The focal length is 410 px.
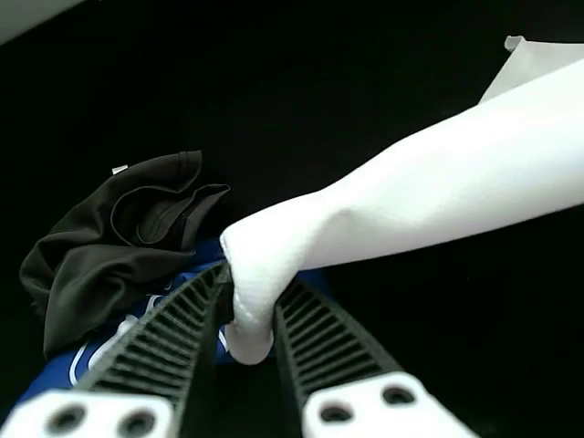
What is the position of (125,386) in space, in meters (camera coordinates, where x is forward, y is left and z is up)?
(0.082, 0.031, -0.034)

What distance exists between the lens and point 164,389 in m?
0.082

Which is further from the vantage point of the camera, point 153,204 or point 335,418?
point 153,204

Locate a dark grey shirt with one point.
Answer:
(119,237)

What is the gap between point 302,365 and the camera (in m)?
0.091

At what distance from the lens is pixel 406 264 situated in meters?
0.331

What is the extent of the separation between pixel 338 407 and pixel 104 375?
0.046 metres

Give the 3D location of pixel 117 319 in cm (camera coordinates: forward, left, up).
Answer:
(29.5, 11.7, -7.6)

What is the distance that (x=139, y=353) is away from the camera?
0.091 m

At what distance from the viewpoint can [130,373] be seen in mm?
86

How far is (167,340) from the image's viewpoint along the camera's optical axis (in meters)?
0.095

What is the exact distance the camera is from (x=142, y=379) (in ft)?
0.280

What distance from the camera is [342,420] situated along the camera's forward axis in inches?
2.97

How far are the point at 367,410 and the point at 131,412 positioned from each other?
4.1 cm

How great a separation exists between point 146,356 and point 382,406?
0.050 m
